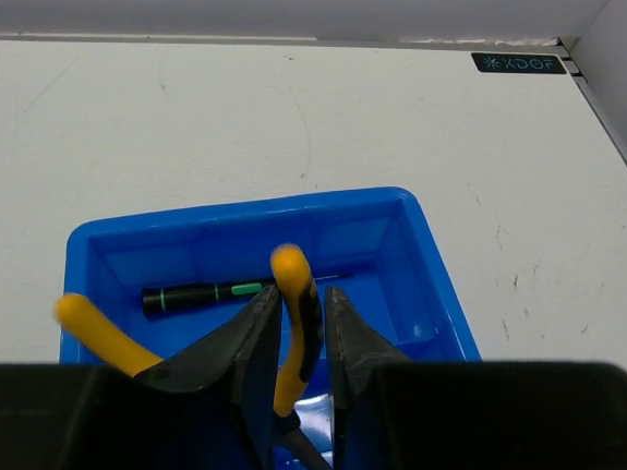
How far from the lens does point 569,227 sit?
14.64 inches

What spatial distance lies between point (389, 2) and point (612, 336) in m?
0.404

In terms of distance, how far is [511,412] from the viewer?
0.103 ft

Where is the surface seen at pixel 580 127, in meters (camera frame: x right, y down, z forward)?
(0.280, -0.113, 0.444)

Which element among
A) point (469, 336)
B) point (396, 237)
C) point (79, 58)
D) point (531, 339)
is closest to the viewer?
point (469, 336)

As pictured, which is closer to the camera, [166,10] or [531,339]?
[531,339]

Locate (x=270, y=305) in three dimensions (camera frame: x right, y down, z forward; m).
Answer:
(-0.012, 0.020, 0.120)

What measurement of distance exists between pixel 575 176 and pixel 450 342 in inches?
11.00

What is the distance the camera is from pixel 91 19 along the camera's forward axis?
0.463 meters

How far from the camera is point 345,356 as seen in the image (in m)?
0.084

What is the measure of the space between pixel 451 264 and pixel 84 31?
0.456 meters

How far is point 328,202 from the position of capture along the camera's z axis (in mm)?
256

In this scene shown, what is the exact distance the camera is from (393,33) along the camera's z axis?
0.518 meters

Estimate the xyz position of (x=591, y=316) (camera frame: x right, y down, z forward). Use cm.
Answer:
(21.7, 6.4, 32.7)

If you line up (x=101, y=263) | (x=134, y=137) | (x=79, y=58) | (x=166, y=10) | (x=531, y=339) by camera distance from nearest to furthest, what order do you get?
(x=101, y=263)
(x=531, y=339)
(x=134, y=137)
(x=79, y=58)
(x=166, y=10)

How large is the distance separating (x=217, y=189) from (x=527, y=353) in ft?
0.887

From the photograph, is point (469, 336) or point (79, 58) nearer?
point (469, 336)

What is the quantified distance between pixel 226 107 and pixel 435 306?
0.910ft

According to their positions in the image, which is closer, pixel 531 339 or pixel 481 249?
pixel 531 339

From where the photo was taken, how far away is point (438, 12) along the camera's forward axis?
504mm

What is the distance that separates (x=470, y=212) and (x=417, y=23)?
27.2 centimetres

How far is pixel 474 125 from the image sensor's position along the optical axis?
427 millimetres

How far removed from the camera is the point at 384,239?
0.960 feet
